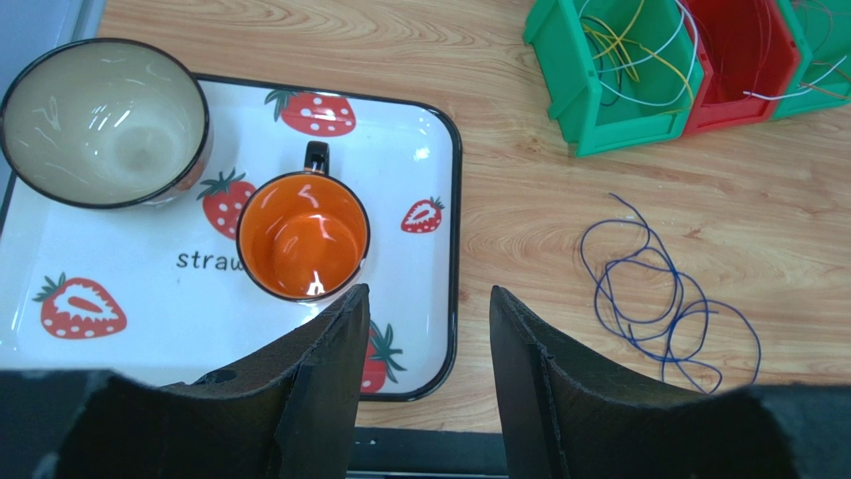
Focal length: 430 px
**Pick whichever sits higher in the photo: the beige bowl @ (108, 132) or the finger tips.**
The beige bowl @ (108, 132)

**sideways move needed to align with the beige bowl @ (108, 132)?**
Left 25.7 cm

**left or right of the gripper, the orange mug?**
Left

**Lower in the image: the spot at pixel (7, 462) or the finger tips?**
The spot at pixel (7, 462)

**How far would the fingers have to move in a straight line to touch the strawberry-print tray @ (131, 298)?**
~30.4 cm

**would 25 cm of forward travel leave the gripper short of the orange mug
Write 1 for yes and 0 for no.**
0

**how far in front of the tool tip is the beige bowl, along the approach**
~20.0 cm

